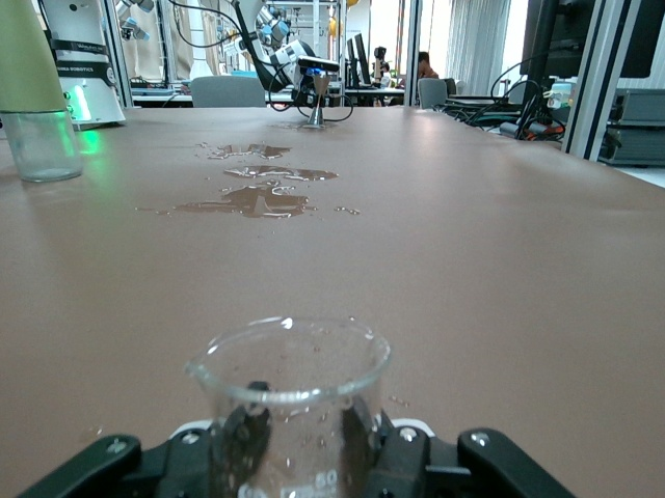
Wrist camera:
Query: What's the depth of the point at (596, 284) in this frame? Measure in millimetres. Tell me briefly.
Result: The point at (596, 284) has a depth from the camera of 272 mm.
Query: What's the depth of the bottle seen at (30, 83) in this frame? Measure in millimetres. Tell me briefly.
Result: The bottle seen at (30, 83) has a depth from the camera of 467 mm.
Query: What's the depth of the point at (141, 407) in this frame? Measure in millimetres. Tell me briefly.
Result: The point at (141, 407) has a depth from the camera of 170 mm.
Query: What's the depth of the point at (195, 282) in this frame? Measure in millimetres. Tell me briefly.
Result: The point at (195, 282) has a depth from the camera of 272 mm.
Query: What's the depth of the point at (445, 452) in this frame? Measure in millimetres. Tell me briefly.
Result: The point at (445, 452) has a depth from the camera of 113 mm.
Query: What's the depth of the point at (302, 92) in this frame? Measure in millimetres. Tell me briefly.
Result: The point at (302, 92) has a depth from the camera of 1031 mm.
